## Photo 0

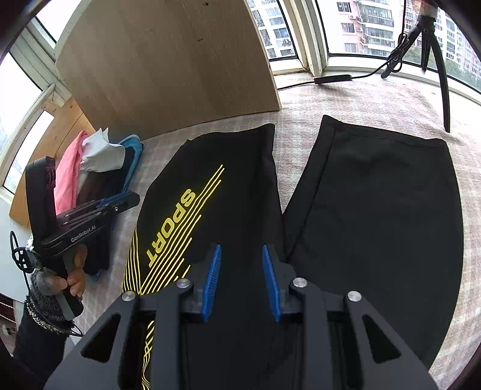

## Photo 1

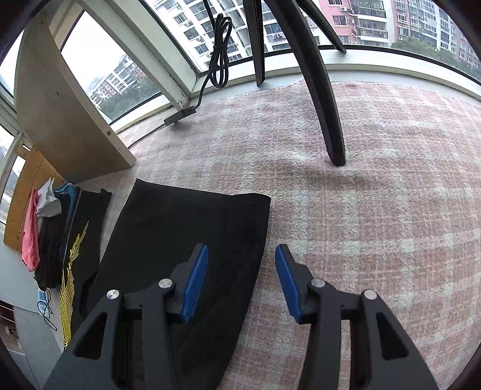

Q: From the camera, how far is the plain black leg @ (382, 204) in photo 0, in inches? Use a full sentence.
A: By my estimate, the plain black leg @ (382, 204) in photo 0 is 6.0 inches from the camera.
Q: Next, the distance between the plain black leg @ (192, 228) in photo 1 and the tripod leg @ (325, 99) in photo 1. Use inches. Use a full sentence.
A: The real-world distance between the plain black leg @ (192, 228) in photo 1 and the tripod leg @ (325, 99) in photo 1 is approximately 7.1 inches.
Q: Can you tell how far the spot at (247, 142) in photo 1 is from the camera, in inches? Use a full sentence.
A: The camera is separated from the spot at (247, 142) in photo 1 by 8.8 inches.
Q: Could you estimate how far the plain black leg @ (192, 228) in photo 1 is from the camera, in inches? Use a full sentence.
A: From where the picture was taken, the plain black leg @ (192, 228) in photo 1 is about 7.8 inches away.
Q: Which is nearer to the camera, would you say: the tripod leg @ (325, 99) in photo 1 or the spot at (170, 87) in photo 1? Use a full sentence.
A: Comparing how far the tripod leg @ (325, 99) in photo 1 and the spot at (170, 87) in photo 1 are from the camera, the nearer is the tripod leg @ (325, 99) in photo 1.
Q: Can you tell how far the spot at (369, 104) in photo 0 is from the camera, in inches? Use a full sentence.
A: The spot at (369, 104) in photo 0 has a depth from the camera of 8.3 inches.
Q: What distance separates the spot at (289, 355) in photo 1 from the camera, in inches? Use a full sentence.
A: The camera is separated from the spot at (289, 355) in photo 1 by 4.3 inches.
